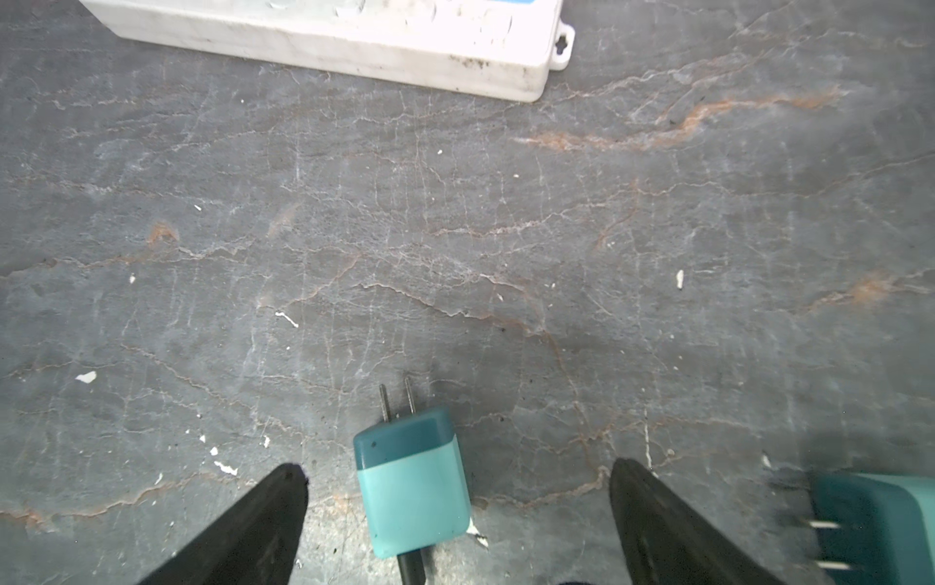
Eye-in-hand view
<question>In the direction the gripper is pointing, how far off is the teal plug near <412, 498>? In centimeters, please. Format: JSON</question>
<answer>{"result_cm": 2.1}</answer>
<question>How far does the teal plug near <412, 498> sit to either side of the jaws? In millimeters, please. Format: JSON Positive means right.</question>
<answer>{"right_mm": -17}</answer>
